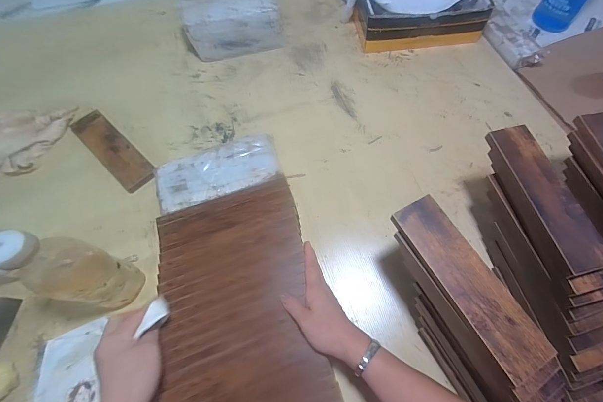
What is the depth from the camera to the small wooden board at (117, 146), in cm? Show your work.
Opposite edges: (82, 116), (145, 184)
Real size parallel to the image plane: about 18.0 cm
Apparent size = sqrt((145 - 82)^2 + (184 - 116)^2) = 93 px
Focal length: about 300 px
Distance = focal length * real size / apparent size = 300 * 18.0 / 93 = 58.1 cm
